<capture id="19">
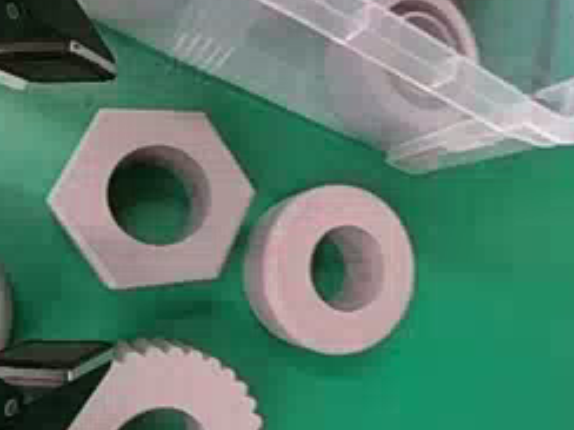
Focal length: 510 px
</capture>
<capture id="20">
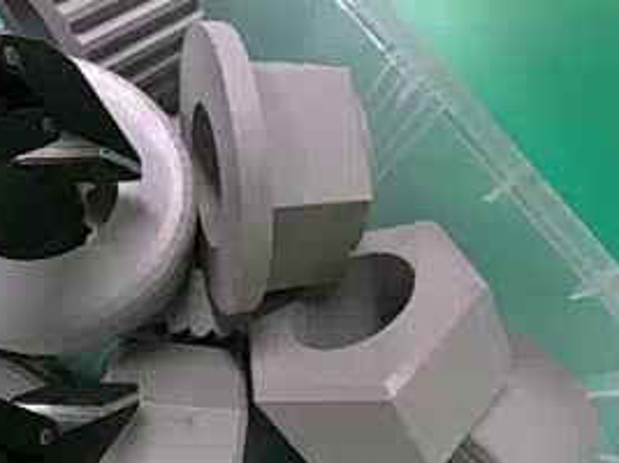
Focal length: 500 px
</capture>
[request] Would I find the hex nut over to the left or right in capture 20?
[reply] right
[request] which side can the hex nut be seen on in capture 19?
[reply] left
